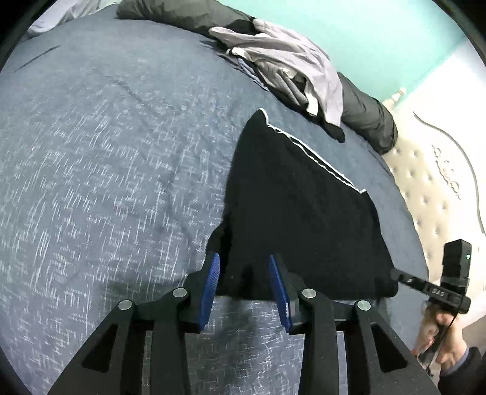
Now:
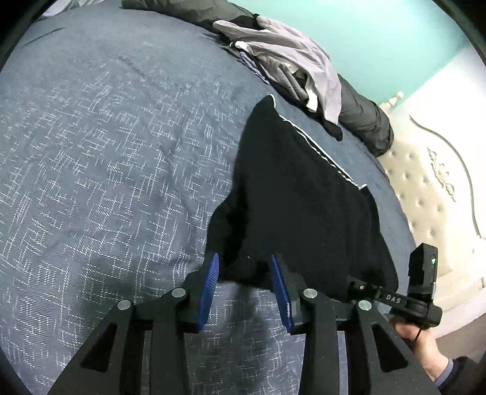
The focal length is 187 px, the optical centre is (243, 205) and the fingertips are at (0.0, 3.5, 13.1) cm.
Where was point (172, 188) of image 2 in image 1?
[172, 218]
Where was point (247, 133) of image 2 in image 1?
[239, 152]
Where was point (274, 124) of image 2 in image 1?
[268, 138]
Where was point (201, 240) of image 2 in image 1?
[201, 261]
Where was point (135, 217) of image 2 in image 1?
[142, 246]
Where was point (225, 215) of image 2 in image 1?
[220, 237]
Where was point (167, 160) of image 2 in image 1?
[167, 191]
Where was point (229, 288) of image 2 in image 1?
[225, 302]
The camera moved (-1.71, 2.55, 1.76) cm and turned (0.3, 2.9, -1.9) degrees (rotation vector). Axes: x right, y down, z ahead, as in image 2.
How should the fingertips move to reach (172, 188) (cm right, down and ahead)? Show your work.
Match in image 1: (172, 218)
Lens distortion: small
With the camera's turn undone = (172, 218) rotated by (-0.3, -2.9, 1.9) degrees = (161, 217)
Disparity in y = 217 - 188 = 29 px
Pixels from centre = 217 - 205 = 12 px
Depth = (focal length × move down - pixels from centre × move ahead) / disparity = (187 × 2.55 - 12 × 1.76) / 29 = (476.85 - 21.12) / 29 = 455.73 / 29 = 15.7 cm
Right of the camera ≈ -6.3 cm
Down from the camera ≈ -1.5 cm
From the fingertips = (right, down, depth) - fingertips = (-6.3, -1.5, 15.7) - (0.0, 3.5, 13.1) = (-6.3, -5.0, 2.6) cm
Between the fingers? no
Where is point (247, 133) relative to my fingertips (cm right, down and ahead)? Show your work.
Match in image 1: (239, 152)
Lens distortion: too large to triangulate
Depth ≈ 24.4 cm
Right of the camera ≈ 0.5 cm
Down from the camera ≈ -9.9 cm
From the fingertips = (right, down, depth) - fingertips = (0.5, -9.9, 24.4) - (0.0, 3.5, 13.1) = (0.5, -13.4, 11.3) cm
Between the fingers? no
